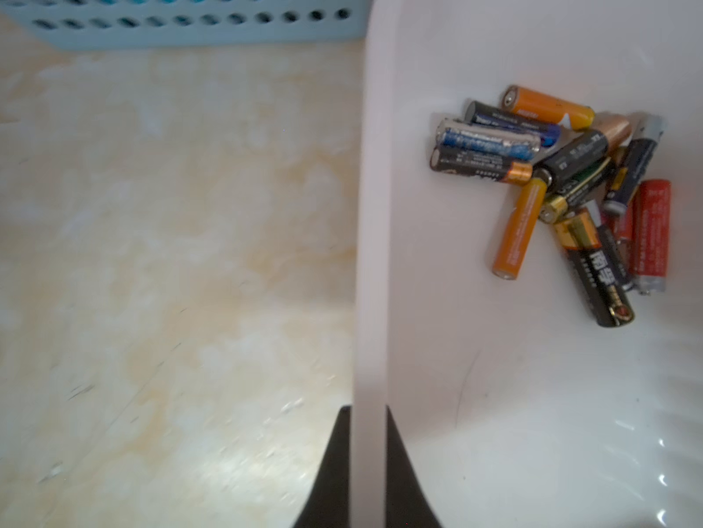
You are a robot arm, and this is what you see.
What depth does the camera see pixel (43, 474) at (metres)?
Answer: 0.180 metres
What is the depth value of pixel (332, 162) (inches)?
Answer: 7.3 inches
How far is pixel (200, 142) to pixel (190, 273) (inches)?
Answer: 3.0 inches
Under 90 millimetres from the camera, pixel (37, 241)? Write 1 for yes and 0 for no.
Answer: 0
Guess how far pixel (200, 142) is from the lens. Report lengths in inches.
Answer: 7.3 inches
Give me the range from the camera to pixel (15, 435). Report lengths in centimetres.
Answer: 18.2 centimetres
